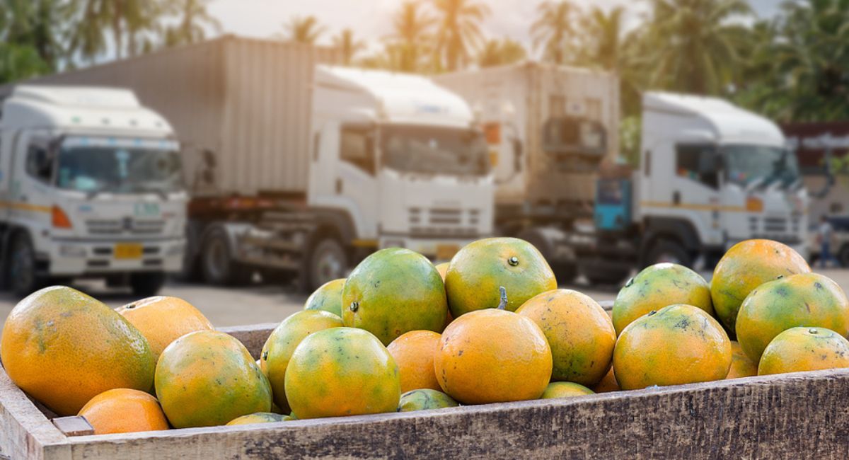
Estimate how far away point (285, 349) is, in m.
2.662
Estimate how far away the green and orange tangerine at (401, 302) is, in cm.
276.2
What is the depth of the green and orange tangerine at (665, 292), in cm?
306.1
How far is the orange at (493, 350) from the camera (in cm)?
233.6
